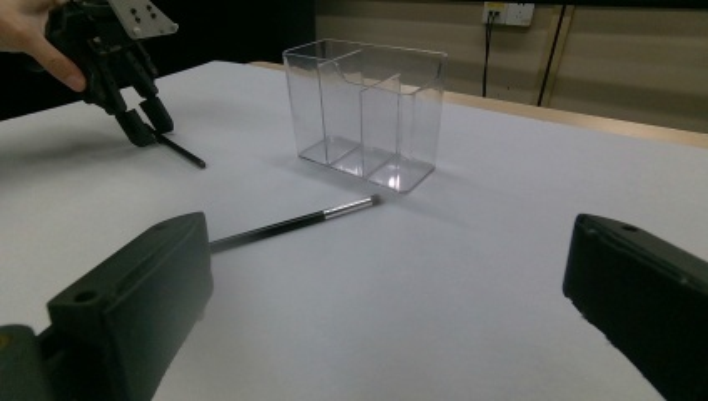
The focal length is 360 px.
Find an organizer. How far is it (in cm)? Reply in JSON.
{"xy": [368, 114], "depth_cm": 28.0}
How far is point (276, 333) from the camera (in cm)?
19.7
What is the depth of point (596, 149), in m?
0.350
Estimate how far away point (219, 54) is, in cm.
111.9
